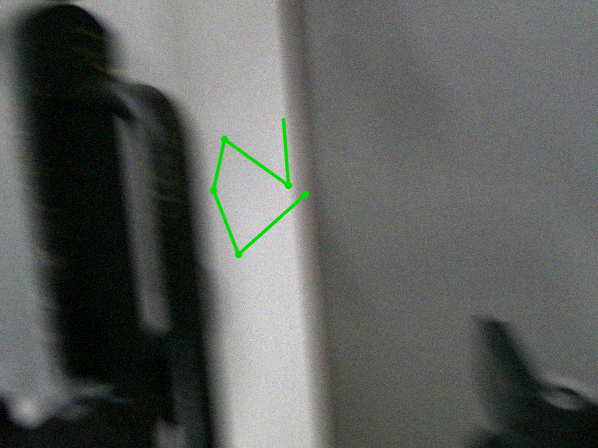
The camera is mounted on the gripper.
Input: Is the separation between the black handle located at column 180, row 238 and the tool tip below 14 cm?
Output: yes
